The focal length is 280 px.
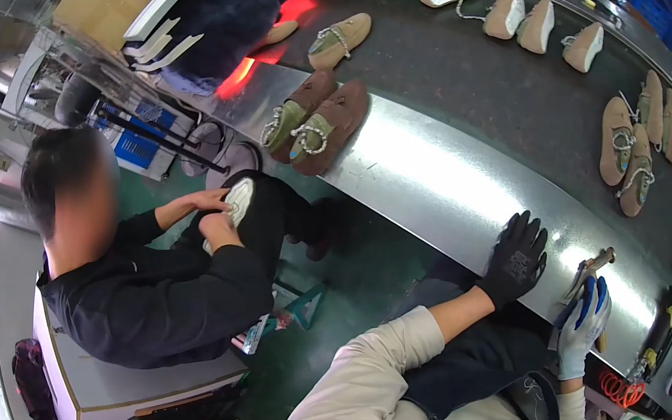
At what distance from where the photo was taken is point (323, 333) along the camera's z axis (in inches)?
46.65

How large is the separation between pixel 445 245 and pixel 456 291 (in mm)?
100

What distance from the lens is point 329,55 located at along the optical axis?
646mm

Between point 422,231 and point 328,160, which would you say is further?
point 328,160

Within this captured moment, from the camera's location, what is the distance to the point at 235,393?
1120 millimetres

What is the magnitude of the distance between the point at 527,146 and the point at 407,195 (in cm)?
29.3

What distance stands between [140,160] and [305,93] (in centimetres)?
156.4

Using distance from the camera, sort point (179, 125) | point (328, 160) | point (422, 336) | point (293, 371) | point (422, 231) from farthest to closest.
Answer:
point (179, 125) > point (293, 371) > point (328, 160) > point (422, 231) > point (422, 336)

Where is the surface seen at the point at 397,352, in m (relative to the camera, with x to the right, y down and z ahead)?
(0.094, 0.210, 0.362)

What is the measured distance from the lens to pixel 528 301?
38.6 centimetres

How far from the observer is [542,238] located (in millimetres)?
374

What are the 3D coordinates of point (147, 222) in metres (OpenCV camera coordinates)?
(-0.560, 0.043, 0.682)

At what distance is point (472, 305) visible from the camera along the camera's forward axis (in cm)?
37.4

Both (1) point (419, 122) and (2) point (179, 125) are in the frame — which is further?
(2) point (179, 125)

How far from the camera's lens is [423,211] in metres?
0.50

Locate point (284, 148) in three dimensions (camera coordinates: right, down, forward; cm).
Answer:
(-10.9, -13.2, 57.4)

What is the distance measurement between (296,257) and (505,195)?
94.3cm

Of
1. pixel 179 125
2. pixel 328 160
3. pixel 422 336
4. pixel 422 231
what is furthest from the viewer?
pixel 179 125

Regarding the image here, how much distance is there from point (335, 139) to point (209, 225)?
0.32 m

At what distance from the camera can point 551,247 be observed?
0.38 meters

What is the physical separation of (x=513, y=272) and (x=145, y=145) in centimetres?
197.0

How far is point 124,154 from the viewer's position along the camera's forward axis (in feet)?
4.57
